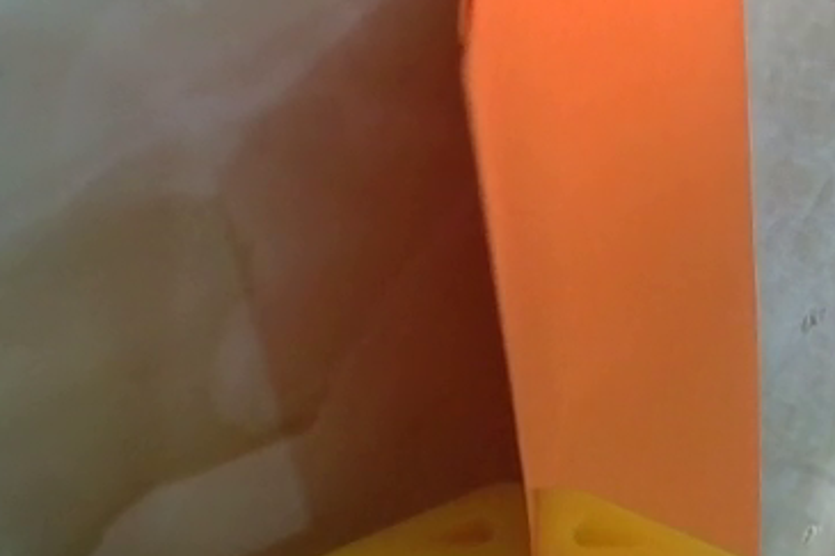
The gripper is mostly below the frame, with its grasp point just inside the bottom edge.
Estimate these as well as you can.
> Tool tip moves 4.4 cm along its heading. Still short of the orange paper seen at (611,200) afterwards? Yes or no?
no
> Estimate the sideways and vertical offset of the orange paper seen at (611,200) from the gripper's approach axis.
right: 0.9 cm; up: 2.3 cm
